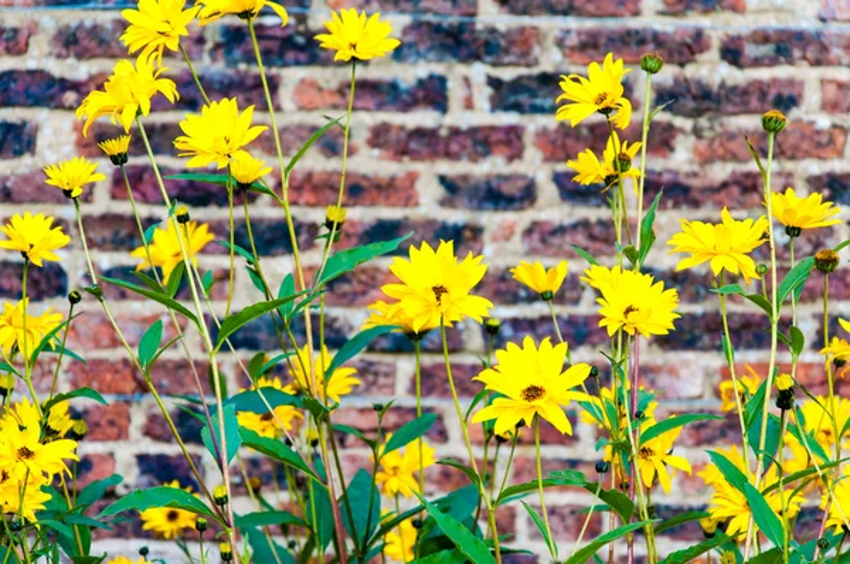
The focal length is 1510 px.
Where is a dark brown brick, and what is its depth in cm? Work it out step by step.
Location: (446, 142)
Edges: (369, 142), (522, 143)
Span in the image = sqrt((522 - 369)^2 + (143 - 142)^2) = 153 px
True span: about 20.3 cm
Depth = focal length * true span / span in the image = 1510 * 20.3 / 153 = 200.3 cm
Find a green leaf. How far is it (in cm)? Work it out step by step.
Location: (157, 502)
Edges: (98, 515), (203, 502)
Span in the image = sqrt((203 - 98)^2 + (515 - 502)^2) = 106 px
True span: about 9.4 cm
Depth = focal length * true span / span in the image = 1510 * 9.4 / 106 = 133.9 cm
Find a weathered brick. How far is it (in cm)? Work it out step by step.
Location: (376, 95)
Edges: (295, 95), (446, 94)
Span in the image = sqrt((446 - 295)^2 + (95 - 94)^2) = 151 px
True span: about 20.1 cm
Depth = focal length * true span / span in the image = 1510 * 20.1 / 151 = 201.0 cm
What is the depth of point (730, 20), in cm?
200.1
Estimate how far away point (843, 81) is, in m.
2.007
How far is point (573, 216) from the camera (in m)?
2.007
